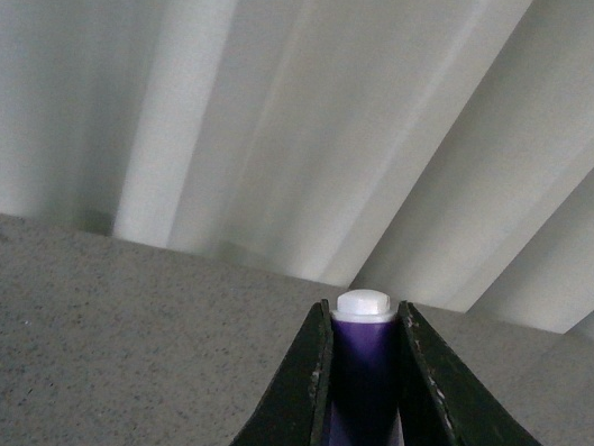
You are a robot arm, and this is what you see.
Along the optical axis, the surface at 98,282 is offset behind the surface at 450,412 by 290 millimeters.
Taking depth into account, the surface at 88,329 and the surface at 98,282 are 47 millimeters apart.
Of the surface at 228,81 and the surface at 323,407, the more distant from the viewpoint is the surface at 228,81.
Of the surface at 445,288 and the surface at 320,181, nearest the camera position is the surface at 320,181.
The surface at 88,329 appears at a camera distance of 318 millimeters.
